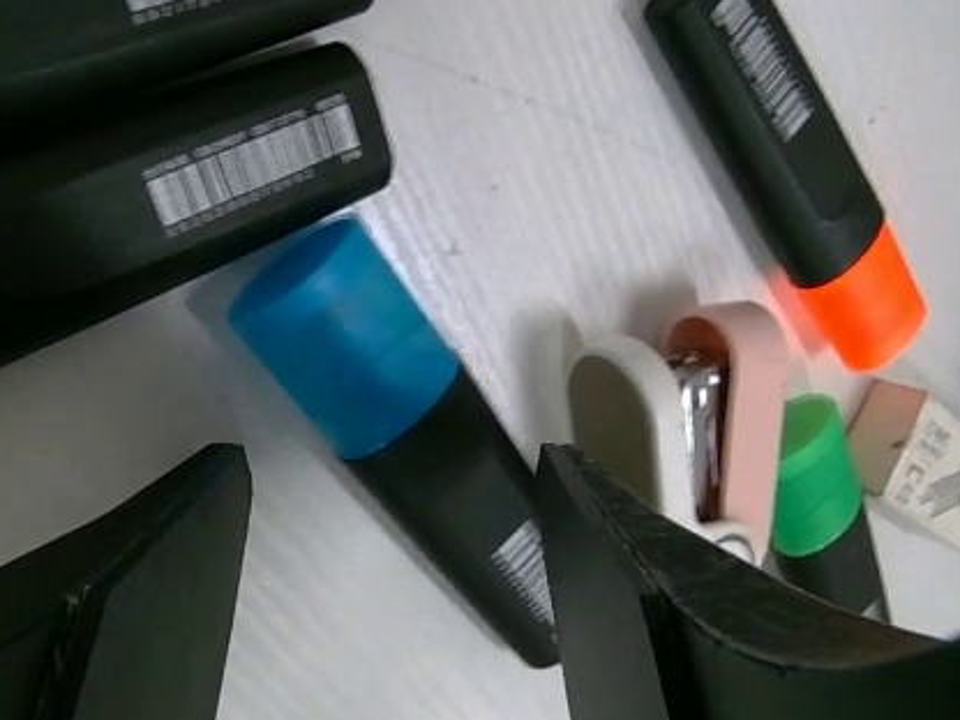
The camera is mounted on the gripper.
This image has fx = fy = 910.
Prompt: How much more must the gripper move forward for its fingers to be level with the yellow-capped marker located at (28, 1)?
Response: About 19 millimeters

Prompt: What's the approach-axis offset to the blue-capped marker located at (393, 405) from the fingertips?
Response: About 5 millimeters

Prompt: tool tip to the pink-capped marker located at (70, 234), distance please
Response: About 61 millimeters

Prompt: Estimate the left/right move needed to align the gripper with the blue-capped marker located at (393, 405).
Response: 1 millimeter right

Prompt: How far forward of the tool tip is the white boxed eraser located at (926, 476), along the tool axis?
Response: About 41 millimeters

Prompt: From the jaws, how far left or right is the yellow-capped marker located at (28, 1)?
Response: 41 millimeters left

Prompt: Relative to the hand, does the white boxed eraser located at (926, 476) fall on the left or right?
Response: Right

